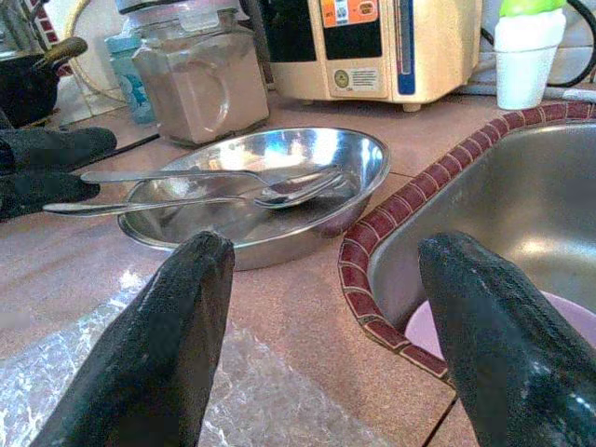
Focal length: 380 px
From where the camera sits, does pixel (x=158, y=119) lie nearer than pixel (x=225, y=169)? no
How far from the camera would you say pixel (x=277, y=257) is in m? Reply in plain English. Close to 0.202m.
Along the viewing direction, how far away is pixel (x=498, y=318) in m? Reply in plain English. Its depth is about 0.065m.
Report the depth value at pixel (x=527, y=254). (in m) Reply in plain English. Close to 0.370m.
Distance of pixel (x=527, y=254) relative to pixel (x=498, y=318) in m? Reply in plain English. Close to 0.361m.
is the camera less than 0.078m away from pixel (x=521, y=327) yes
What is the Euclidean distance between pixel (x=521, y=327) and pixel (x=158, y=119) in m? Reply in plain English. That's roughly 0.459m.
Range to pixel (x=477, y=291) in m? Reply in plain English. Close to 0.071m.
